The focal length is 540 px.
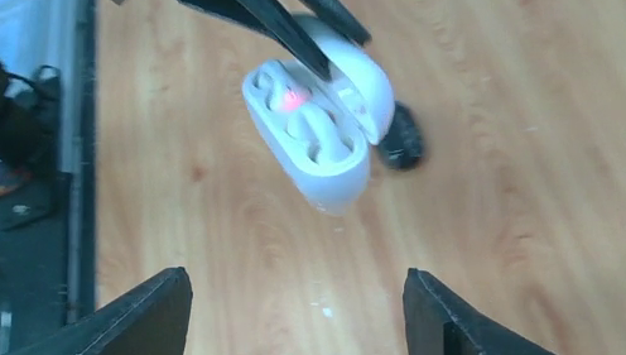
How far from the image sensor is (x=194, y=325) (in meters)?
0.45

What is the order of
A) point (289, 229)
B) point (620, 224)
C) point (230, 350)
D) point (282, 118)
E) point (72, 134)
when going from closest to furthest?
1. point (282, 118)
2. point (620, 224)
3. point (230, 350)
4. point (289, 229)
5. point (72, 134)

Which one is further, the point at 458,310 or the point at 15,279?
the point at 15,279

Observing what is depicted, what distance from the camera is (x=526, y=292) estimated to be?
37.8 centimetres

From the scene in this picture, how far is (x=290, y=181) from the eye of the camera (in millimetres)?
490

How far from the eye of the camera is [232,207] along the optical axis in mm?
497

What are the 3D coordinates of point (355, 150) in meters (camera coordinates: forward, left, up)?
(0.165, -0.013, 0.008)

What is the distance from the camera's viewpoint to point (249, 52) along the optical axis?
0.59 m

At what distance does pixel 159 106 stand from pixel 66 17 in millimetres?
257

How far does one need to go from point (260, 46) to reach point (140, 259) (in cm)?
25.6

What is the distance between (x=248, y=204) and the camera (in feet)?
1.62

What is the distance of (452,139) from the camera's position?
0.46 metres

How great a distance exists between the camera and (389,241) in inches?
16.95

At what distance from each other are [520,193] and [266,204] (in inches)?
8.41

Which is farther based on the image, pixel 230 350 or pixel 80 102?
pixel 80 102

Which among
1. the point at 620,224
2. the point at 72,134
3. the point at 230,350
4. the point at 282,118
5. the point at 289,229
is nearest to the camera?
the point at 282,118

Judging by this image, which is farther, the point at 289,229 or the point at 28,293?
the point at 28,293

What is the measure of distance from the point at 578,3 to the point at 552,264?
0.809 feet

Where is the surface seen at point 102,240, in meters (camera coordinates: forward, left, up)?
(0.528, 0.207, -0.062)

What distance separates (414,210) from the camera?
0.44 metres

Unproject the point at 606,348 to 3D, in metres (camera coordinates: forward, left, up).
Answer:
(0.344, -0.192, -0.111)

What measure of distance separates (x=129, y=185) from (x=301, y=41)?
16.90 inches

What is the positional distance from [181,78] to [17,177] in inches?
8.29
